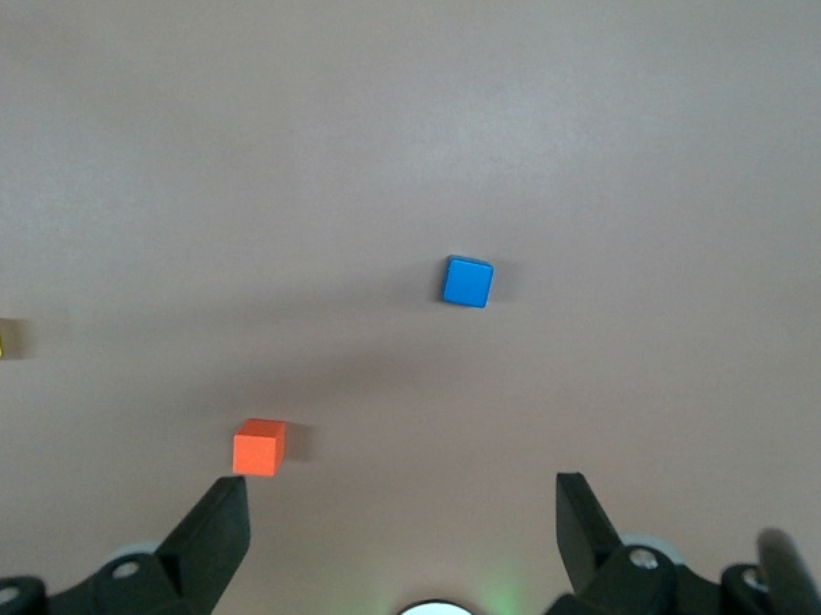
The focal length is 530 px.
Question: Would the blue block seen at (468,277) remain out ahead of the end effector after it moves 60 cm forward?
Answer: nope

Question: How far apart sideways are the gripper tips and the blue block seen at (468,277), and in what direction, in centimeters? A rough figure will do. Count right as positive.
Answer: 5

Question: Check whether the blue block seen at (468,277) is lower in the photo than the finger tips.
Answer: nope

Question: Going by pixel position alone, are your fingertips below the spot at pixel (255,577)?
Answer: nope

